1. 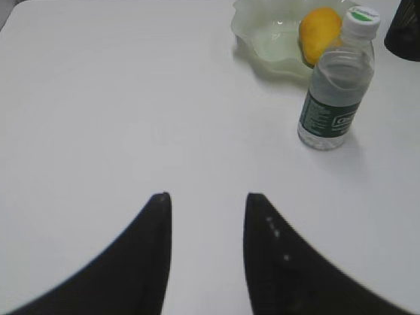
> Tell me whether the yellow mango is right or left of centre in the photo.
right
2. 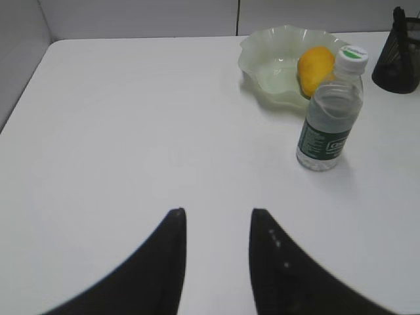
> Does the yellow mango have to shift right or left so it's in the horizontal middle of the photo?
left
